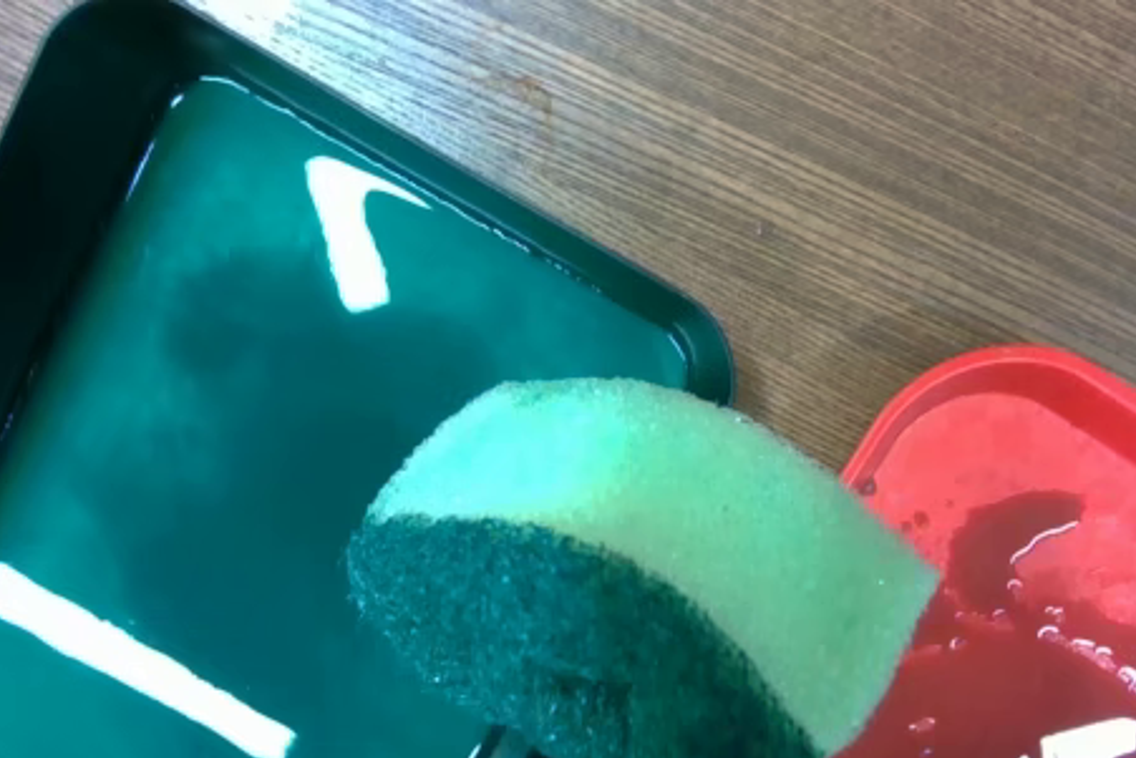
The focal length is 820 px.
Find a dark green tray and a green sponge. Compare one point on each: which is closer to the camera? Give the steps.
Dark green tray: at (243, 288), depth ~ 23.8 cm
Green sponge: at (628, 577), depth ~ 6.3 cm
Compare the depths: 6.3 < 23.8
Answer: green sponge
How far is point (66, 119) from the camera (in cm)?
20.6
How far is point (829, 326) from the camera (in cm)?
24.7
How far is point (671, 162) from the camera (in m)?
0.24
